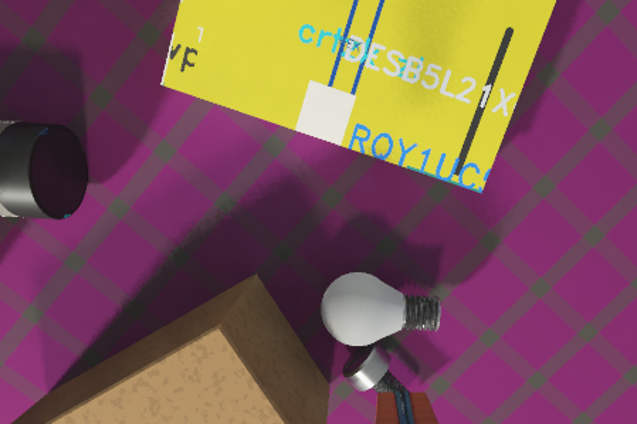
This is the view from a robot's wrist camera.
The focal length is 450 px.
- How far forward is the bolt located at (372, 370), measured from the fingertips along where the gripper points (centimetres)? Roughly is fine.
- Looks like 6 cm.
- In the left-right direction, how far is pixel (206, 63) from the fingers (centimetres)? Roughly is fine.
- 6 cm left, more or less.
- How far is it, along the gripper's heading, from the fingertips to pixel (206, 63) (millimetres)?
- Around 68 mm forward.
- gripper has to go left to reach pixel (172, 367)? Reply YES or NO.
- YES.
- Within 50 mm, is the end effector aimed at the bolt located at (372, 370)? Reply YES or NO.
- YES.
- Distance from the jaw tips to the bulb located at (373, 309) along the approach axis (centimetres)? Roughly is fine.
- 6 cm in the pointing direction.
